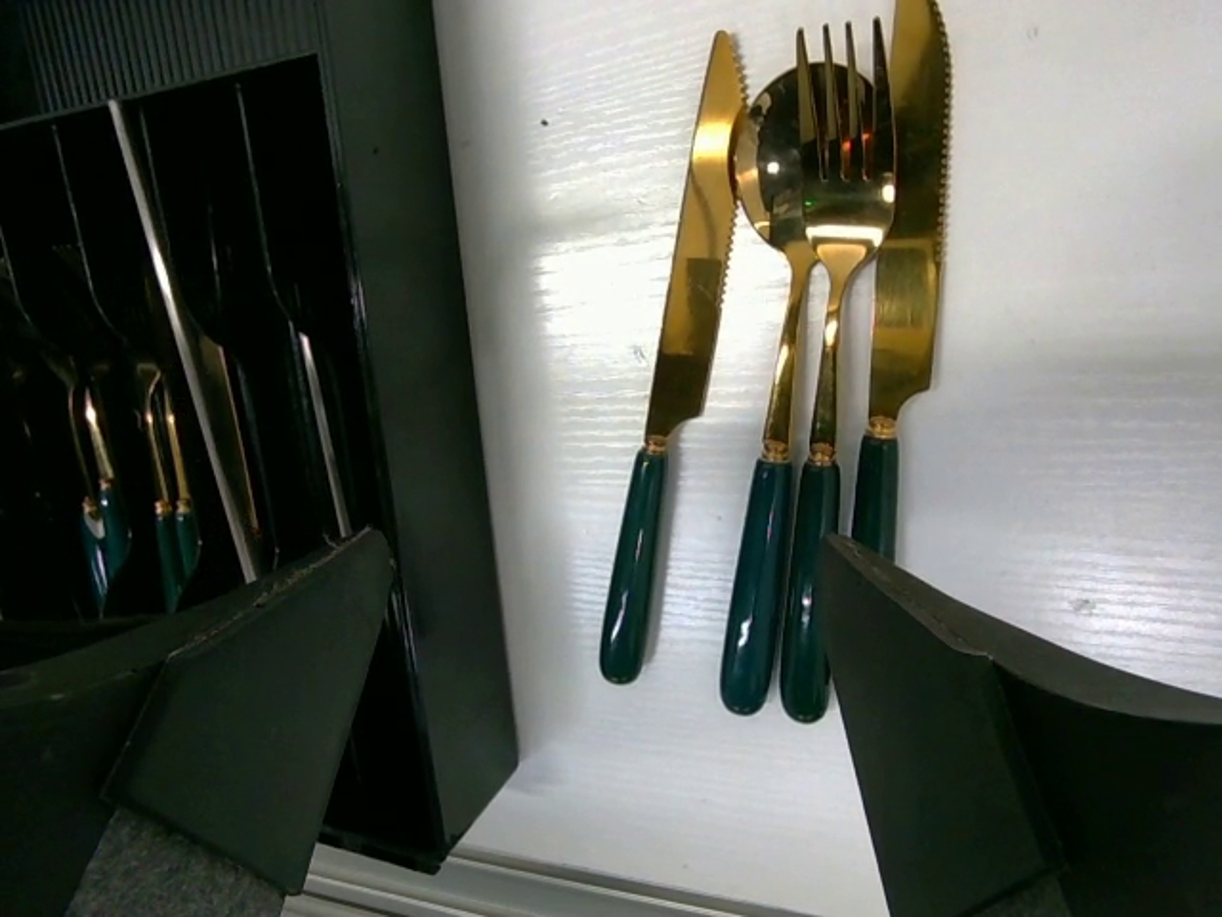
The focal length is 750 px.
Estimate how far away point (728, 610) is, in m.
0.238
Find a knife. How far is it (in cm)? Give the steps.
Position in the image: (707, 214)
Edges: (621, 682), (737, 62)
Size in pixels = sqrt((737 - 621)**2 + (682 - 62)**2) = 631 px
Actual size ~ 18.9 cm
Depth = focal length * actual size / size in pixels = 750 * 18.9 / 631 = 22.5 cm
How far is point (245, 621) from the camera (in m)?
0.095
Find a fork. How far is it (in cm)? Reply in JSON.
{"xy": [850, 176], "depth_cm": 18.9}
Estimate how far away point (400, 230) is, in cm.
21.7
